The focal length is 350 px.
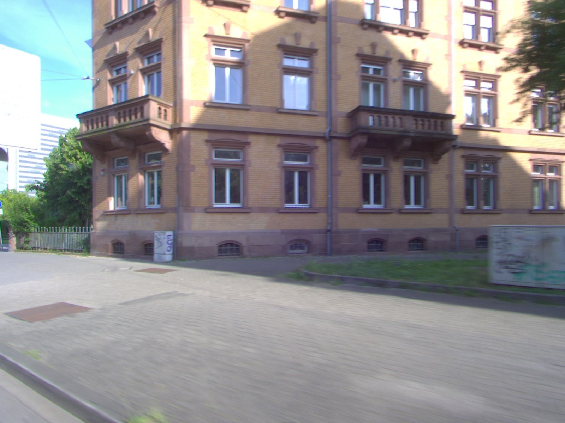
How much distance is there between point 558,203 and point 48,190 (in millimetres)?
51385

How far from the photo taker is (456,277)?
7.24m

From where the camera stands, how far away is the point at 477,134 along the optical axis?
15885mm

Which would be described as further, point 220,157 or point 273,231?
point 220,157

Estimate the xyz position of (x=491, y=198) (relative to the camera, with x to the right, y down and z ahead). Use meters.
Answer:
(9.90, -0.58, 16.29)

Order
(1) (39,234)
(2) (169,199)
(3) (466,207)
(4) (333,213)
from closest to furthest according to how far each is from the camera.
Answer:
(2) (169,199), (4) (333,213), (3) (466,207), (1) (39,234)

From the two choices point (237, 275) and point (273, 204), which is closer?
point (237, 275)

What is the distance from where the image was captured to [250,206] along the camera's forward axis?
13.0 meters

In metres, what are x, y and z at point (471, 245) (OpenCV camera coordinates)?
(8.53, 1.46, 15.51)

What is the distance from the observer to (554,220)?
1696 centimetres

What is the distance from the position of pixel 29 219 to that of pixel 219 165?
38.2 feet

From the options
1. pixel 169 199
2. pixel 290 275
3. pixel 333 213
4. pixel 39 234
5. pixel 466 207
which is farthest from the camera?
pixel 39 234

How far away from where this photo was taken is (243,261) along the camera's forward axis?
11.8 metres

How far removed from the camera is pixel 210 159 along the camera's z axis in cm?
1271

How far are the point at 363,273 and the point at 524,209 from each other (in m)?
13.3

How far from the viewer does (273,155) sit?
43.7ft

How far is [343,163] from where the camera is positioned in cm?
1389

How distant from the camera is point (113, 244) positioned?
14.5 metres

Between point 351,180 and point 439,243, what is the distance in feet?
15.9

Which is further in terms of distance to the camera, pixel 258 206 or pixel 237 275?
pixel 258 206

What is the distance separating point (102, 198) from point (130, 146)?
9.58 ft

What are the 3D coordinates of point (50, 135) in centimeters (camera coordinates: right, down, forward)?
(-618, -195, 936)

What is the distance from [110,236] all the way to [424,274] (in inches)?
486
